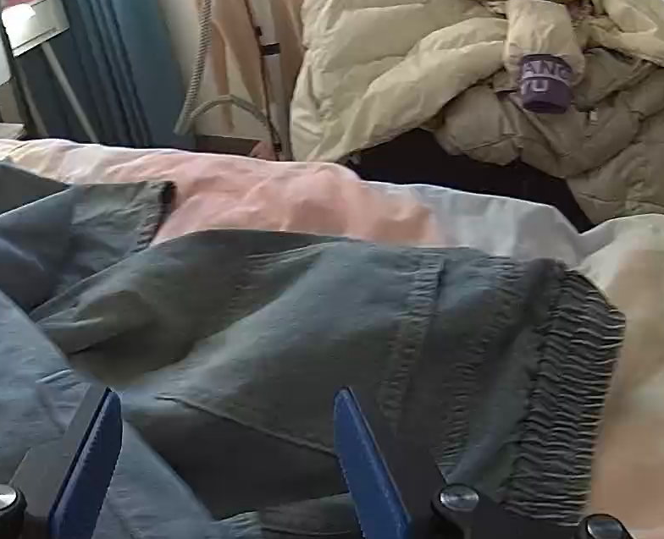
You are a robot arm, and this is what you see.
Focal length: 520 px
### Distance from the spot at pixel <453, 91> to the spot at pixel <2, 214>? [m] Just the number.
0.687

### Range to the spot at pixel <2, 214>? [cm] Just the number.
38.3

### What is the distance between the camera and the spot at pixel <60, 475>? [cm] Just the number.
7.7

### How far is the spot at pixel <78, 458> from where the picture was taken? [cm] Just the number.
8.3

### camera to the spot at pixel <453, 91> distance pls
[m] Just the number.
0.803

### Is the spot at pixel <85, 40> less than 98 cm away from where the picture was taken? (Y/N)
N

